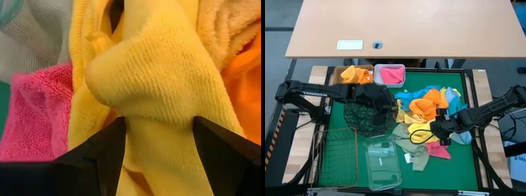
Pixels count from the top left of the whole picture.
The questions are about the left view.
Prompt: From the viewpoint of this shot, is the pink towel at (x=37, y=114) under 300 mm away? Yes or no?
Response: yes

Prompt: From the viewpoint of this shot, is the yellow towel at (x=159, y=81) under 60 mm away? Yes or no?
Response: no

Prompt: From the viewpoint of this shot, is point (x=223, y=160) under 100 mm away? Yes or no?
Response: yes

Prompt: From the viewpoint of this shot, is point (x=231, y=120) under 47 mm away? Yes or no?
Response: no

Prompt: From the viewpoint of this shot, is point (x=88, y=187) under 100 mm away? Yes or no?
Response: yes

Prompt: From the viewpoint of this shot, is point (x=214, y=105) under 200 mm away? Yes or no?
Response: yes

